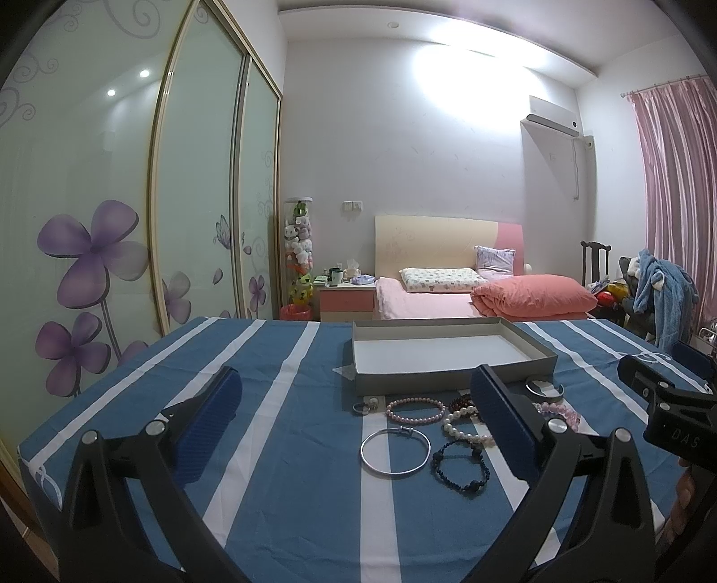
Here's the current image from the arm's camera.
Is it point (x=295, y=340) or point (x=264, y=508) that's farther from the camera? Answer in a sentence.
Point (x=295, y=340), it's more distant.
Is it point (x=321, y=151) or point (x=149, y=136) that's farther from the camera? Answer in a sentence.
Point (x=321, y=151), it's more distant.
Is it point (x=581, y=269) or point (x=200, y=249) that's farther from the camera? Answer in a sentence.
Point (x=581, y=269), it's more distant.
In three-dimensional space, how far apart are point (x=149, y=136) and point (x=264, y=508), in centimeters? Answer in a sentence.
The distance is about 110.8 cm.
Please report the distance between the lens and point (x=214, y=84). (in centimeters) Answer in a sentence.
The depth is 101.9 cm.
